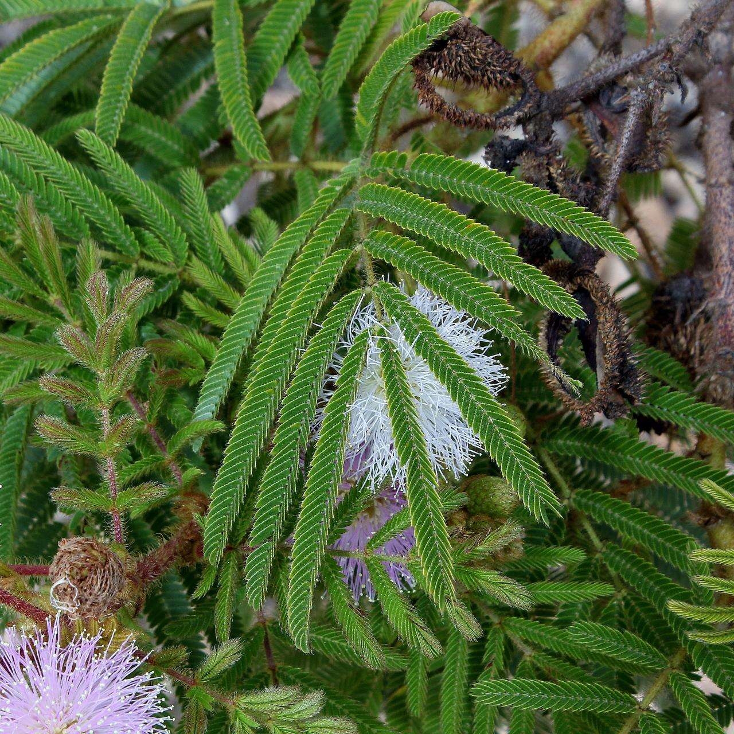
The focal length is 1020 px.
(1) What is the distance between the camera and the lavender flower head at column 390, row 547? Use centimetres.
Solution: 14.7 cm
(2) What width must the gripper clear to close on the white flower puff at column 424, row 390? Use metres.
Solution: 0.026 m
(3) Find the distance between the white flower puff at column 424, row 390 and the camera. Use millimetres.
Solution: 135 mm
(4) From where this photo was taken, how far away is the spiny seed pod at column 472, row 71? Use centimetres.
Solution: 14.4 cm
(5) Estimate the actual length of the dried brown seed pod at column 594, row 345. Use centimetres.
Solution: 2.2 cm
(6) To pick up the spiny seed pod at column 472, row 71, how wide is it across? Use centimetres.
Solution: 1.3 cm
